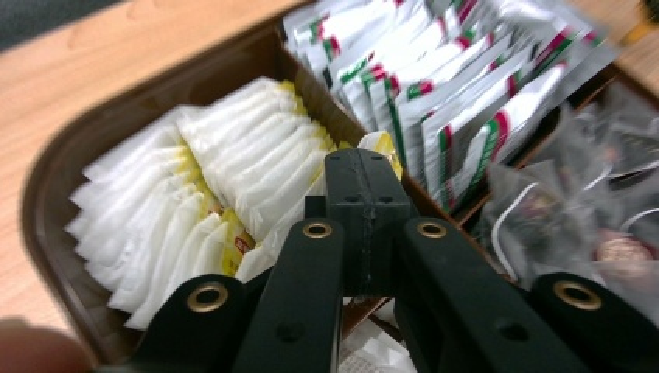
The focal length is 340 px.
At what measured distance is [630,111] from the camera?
162 millimetres

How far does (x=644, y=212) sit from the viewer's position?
148 mm

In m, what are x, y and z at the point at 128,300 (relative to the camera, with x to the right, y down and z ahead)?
(-0.076, 0.043, 0.126)

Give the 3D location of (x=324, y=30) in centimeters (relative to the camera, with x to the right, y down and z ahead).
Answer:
(-0.3, -7.8, 16.7)

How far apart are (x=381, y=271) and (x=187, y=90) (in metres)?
0.12

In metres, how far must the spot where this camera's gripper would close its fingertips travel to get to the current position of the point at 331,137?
0.07

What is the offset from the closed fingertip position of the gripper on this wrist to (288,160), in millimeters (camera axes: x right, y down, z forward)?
(-24, -7, 48)

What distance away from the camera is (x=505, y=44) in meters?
0.17

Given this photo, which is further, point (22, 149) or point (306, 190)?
point (22, 149)

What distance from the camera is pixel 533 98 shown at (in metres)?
0.15

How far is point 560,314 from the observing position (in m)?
0.06

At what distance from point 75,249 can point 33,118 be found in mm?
117

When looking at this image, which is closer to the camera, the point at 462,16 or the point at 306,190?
the point at 306,190

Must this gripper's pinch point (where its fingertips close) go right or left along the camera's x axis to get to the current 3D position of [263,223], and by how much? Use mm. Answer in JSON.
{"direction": "left", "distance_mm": 33}

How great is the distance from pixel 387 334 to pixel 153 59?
0.706 ft

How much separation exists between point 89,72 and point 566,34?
268 millimetres

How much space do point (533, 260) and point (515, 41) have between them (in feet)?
0.37

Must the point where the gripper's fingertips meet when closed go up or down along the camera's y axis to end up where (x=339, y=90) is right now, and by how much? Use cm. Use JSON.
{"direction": "up", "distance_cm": 4.1}

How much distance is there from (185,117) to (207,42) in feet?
0.33

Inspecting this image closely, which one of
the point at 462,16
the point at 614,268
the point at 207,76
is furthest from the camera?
the point at 462,16

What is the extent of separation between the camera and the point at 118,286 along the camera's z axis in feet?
0.42

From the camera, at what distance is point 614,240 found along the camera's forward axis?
0.14m

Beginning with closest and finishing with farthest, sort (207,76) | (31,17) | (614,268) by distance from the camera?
(614,268) → (207,76) → (31,17)

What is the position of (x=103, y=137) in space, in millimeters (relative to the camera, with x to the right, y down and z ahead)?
(-94, -21, 140)

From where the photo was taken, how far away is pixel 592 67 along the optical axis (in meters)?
0.16

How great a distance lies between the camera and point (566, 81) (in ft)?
0.57

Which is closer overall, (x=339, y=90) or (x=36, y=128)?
(x=339, y=90)
